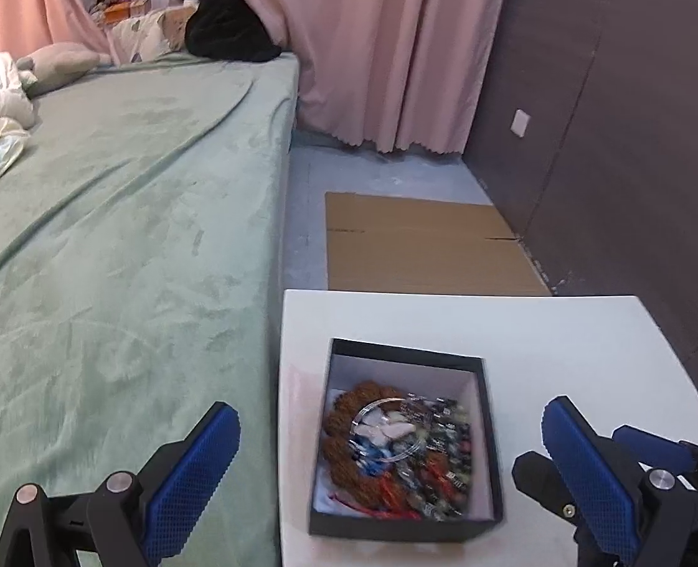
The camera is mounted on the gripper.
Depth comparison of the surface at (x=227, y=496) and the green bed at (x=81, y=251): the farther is the green bed at (x=81, y=251).
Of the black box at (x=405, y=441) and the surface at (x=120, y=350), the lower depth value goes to the black box at (x=405, y=441).
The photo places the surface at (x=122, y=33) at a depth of 47.7 inches.
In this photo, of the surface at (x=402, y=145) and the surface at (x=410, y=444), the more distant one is the surface at (x=402, y=145).
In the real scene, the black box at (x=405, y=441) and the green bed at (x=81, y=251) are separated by 16.1 inches, point to point.
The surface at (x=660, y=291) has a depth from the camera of 26.2 inches.
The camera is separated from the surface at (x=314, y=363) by 12.0 inches.
